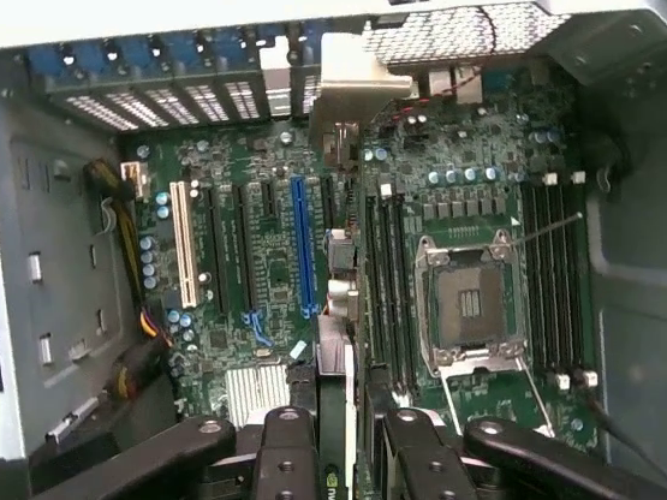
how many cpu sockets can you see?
There is one CPU socket.
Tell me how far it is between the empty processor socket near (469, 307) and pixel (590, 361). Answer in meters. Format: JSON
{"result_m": 0.101}
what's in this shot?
An open computer case seen from above, with a motherboard inside and a black gripper holding a card upright over it.
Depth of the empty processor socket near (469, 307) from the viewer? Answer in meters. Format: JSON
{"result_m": 0.346}
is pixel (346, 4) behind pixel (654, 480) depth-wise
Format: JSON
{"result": false}
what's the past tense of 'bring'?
Brought
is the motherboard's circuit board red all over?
No, the circuit board is green.
